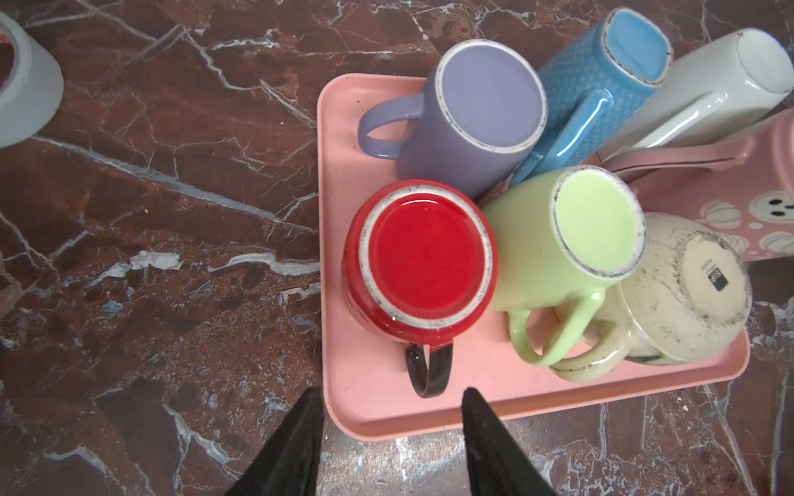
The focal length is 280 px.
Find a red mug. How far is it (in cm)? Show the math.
Pixel: (420, 253)
Endpoints: (383, 335), (457, 190)
Span in the image = √((457 - 383)² + (335 - 190)²) = 163 px
True span ≈ 8.1 cm
Depth = focal length × true span / span in the image = 280 × 8.1 / 163 = 13.9 cm
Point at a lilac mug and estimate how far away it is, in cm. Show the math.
Pixel: (478, 109)
Endpoints: (426, 81), (500, 180)
Span in the image = √((500 - 426)² + (180 - 81)²) = 124 px
True span ≈ 7.4 cm
Depth = focal length × true span / span in the image = 280 × 7.4 / 124 = 16.7 cm
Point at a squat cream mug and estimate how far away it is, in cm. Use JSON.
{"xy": [674, 312], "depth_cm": 16.1}
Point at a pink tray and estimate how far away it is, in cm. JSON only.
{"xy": [376, 408], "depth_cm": 20.0}
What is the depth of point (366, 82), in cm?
24.7
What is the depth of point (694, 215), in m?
0.203
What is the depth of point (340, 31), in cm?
26.6
